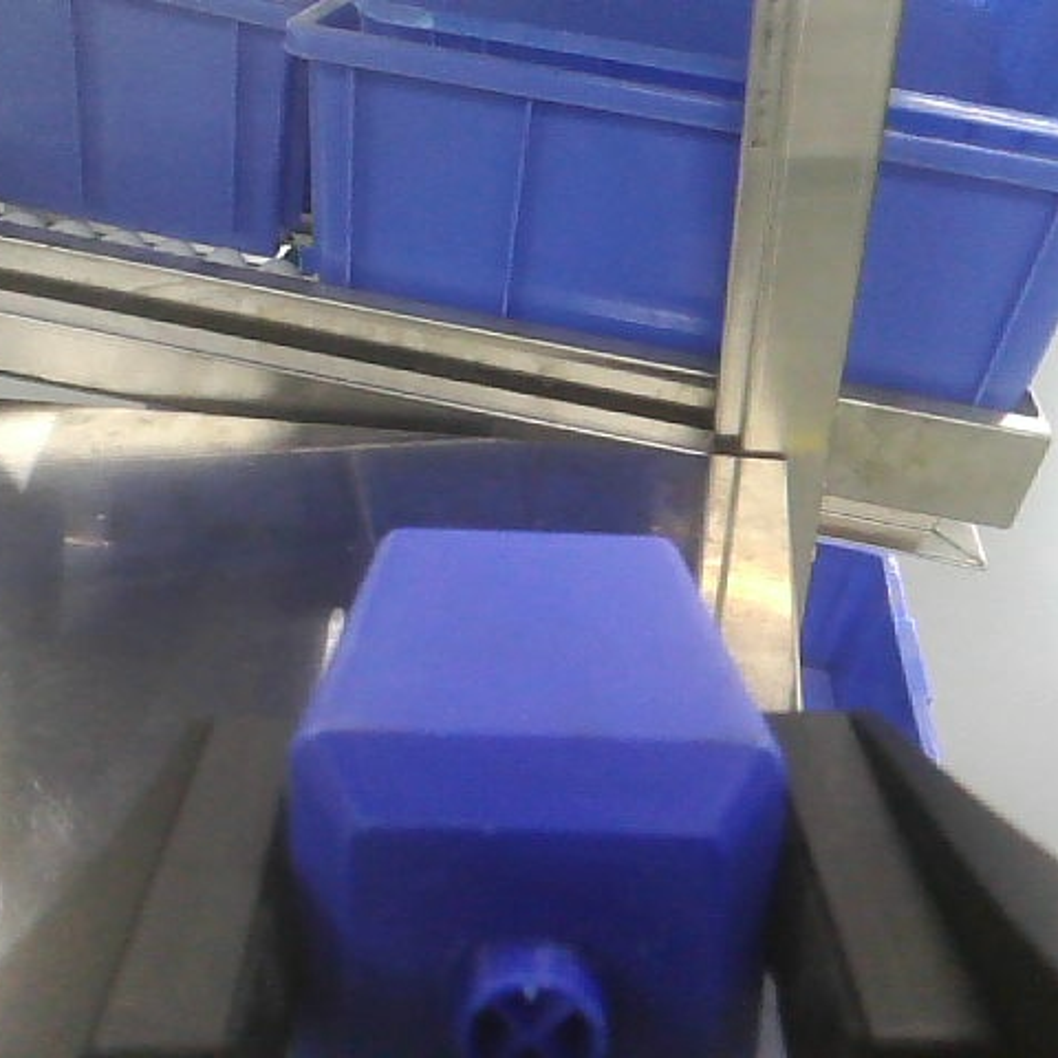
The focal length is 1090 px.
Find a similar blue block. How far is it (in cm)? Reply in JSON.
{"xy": [538, 776], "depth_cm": 8.3}
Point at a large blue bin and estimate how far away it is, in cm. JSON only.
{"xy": [150, 115], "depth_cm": 68.8}
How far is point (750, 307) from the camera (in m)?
0.59
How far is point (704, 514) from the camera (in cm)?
56.4
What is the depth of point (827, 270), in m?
0.57
